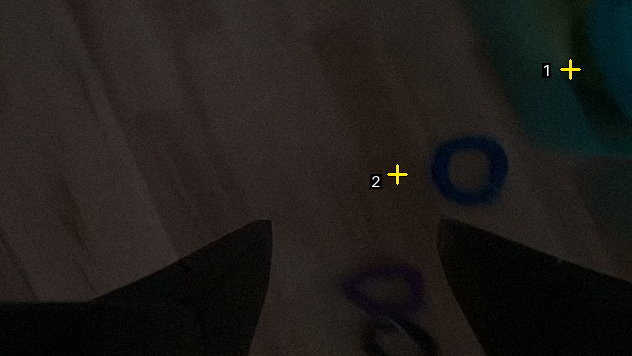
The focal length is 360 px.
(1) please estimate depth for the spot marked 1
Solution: ~21.4 cm
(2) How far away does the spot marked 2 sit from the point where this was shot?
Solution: ~24.7 cm
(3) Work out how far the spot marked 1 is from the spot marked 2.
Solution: ~12.0 cm
